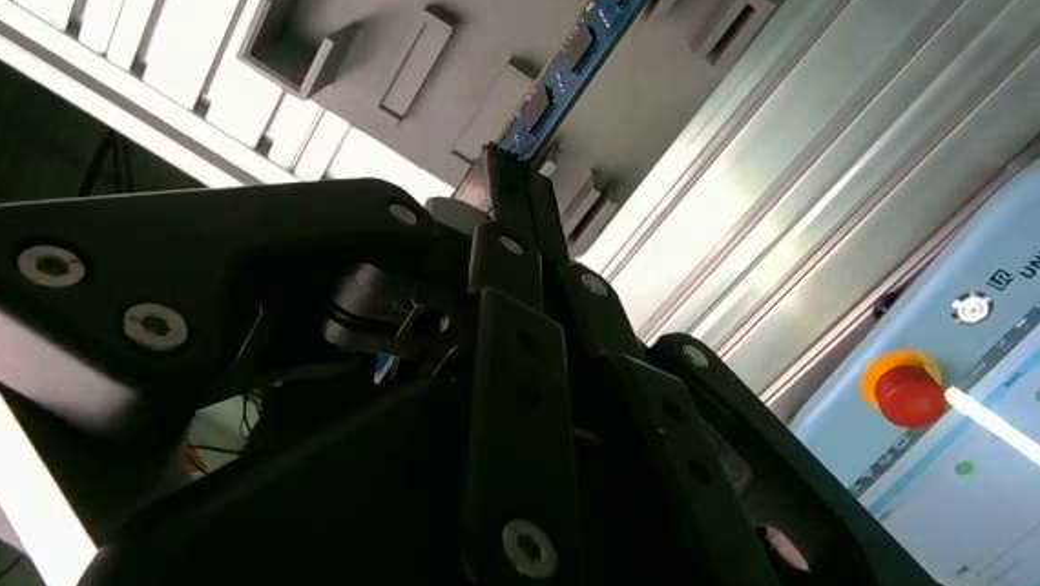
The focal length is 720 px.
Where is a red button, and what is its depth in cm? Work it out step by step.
Position in the image: (909, 397)
Edge pixels: (887, 418), (930, 376)
Span in the image = √((930 − 887)² + (418 − 376)²) = 60 px
Actual span ≈ 2.8 cm
Depth = focal length × actual span / span in the image = 720 × 2.8 / 60 = 33.6 cm
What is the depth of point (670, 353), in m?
0.121
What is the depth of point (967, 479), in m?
0.384
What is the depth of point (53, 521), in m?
0.066
